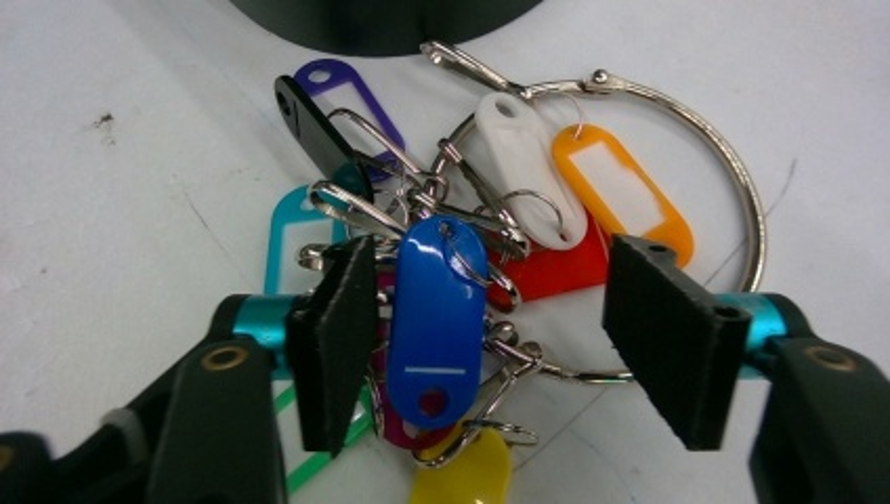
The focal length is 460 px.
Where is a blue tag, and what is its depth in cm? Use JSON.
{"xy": [435, 320], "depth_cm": 9.8}
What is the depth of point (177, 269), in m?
0.134
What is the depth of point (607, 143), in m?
0.126
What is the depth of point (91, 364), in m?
0.129
